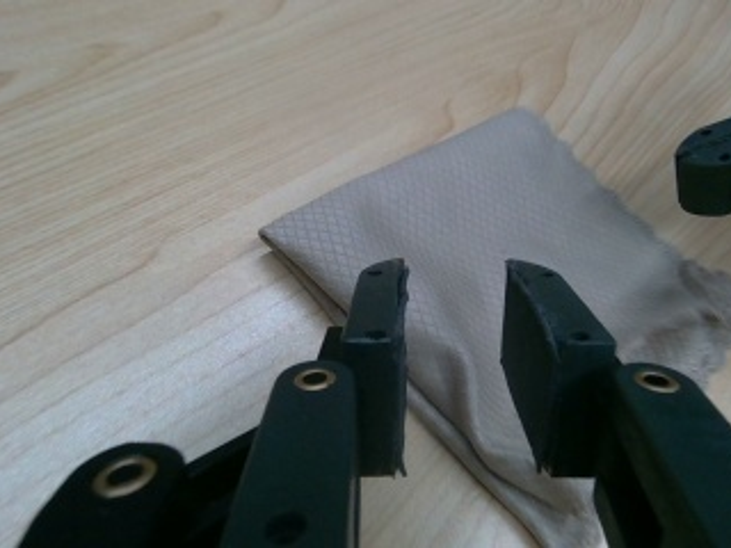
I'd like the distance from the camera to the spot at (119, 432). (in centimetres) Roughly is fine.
13
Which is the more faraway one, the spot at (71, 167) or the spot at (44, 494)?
spot at (71, 167)
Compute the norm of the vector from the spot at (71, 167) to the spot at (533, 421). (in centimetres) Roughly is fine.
16
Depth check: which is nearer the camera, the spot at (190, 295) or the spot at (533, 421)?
spot at (533, 421)
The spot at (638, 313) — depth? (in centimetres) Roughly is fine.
17
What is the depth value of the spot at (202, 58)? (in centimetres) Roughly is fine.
21
